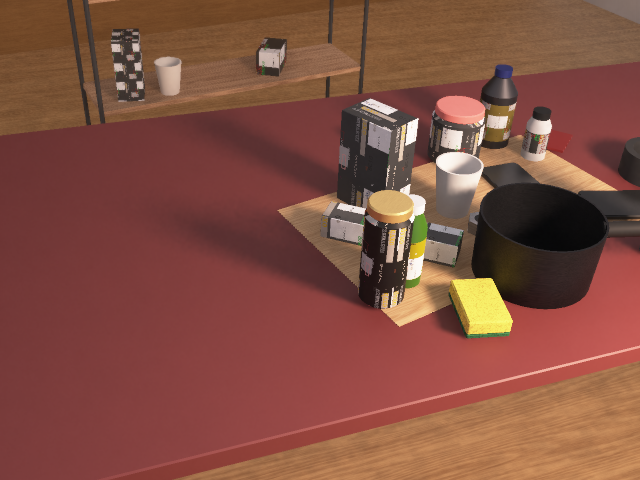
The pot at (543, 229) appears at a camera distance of 44 inches.
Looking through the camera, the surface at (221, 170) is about 50 inches away.
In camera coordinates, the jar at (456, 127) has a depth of 49 inches.
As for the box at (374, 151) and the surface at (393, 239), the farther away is the box at (374, 151).
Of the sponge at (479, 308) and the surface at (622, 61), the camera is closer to the sponge at (479, 308).
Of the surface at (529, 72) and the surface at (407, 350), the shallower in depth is the surface at (407, 350).
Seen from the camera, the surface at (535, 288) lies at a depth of 39 inches.
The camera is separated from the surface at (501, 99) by 52 inches.
